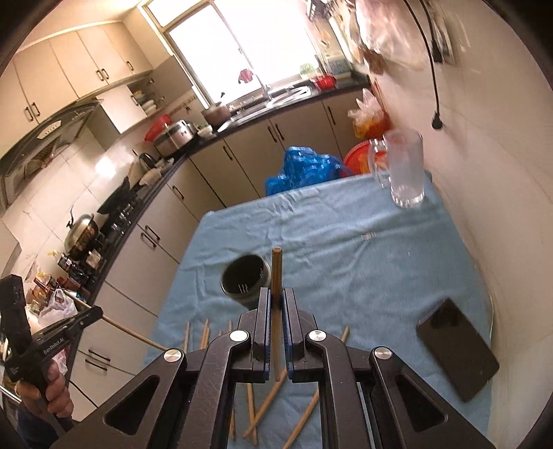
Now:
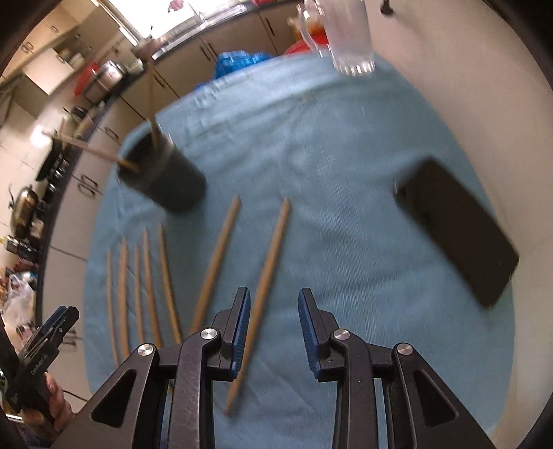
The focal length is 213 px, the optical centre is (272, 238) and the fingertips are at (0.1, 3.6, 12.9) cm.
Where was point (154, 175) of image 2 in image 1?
[256, 297]
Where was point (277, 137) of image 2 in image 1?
[343, 271]
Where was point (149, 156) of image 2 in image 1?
[258, 281]
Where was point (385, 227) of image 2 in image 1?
[406, 349]
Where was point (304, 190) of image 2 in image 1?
[358, 321]
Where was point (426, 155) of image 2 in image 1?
[446, 296]
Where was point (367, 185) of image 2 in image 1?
[401, 320]
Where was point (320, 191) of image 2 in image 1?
[369, 323]
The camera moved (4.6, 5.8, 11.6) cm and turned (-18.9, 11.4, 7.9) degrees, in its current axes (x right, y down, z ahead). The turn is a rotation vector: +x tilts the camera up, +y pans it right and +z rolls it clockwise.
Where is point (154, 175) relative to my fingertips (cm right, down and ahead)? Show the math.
In image 1: (256, 297)
Lens distortion: too large to triangulate
Depth ≈ 19.7 cm
Right of the camera ≈ -12.8 cm
Down from the camera ≈ -6.9 cm
From the fingertips = (right, down, depth) − fingertips = (-12.8, -6.9, 19.7) − (0.1, 3.6, 12.9) = (-12.9, -10.5, 6.8) cm
Would closing now pinch that exact spot? no
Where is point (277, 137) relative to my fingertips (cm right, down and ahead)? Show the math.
In image 1: (343, 271)
Lens distortion: too large to triangulate
Depth ≈ 25.8 cm
Right of the camera ≈ 0.6 cm
Down from the camera ≈ -13.3 cm
From the fingertips = (right, down, depth) − fingertips = (0.6, -13.3, 25.8) − (0.1, 3.6, 12.9) = (0.5, -16.9, 12.9) cm
Would closing now pinch that exact spot? no
